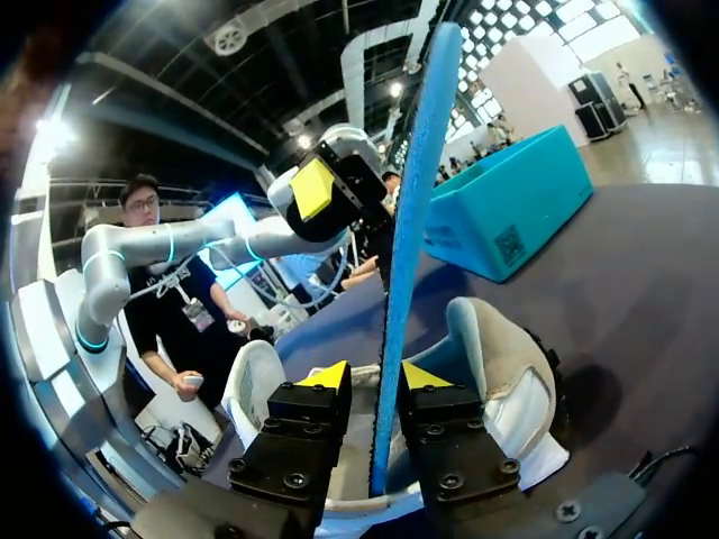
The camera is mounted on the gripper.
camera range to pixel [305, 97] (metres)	4.68
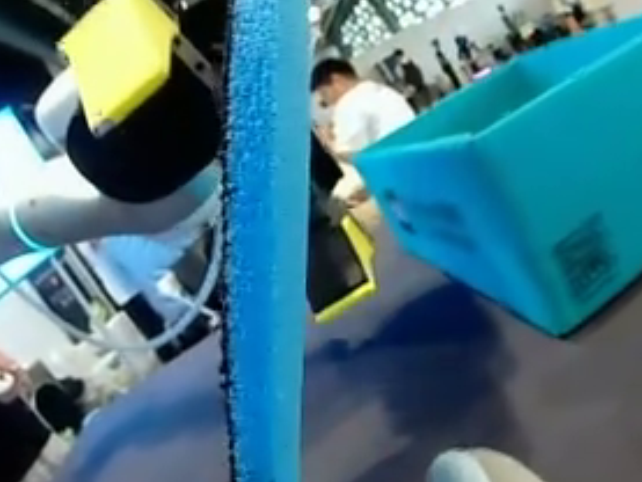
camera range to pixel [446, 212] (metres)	0.37
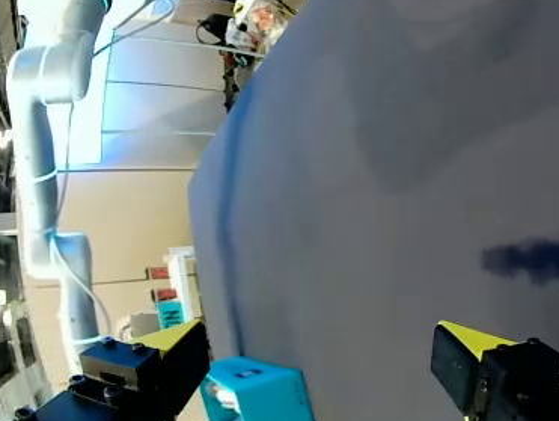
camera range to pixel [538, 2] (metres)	0.17
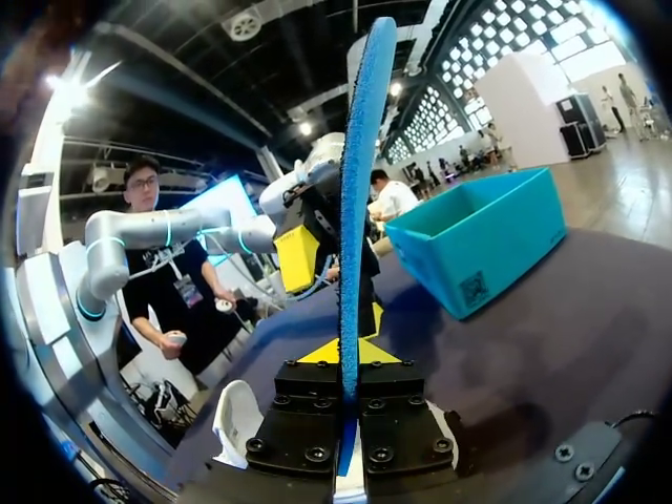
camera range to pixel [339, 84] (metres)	5.02
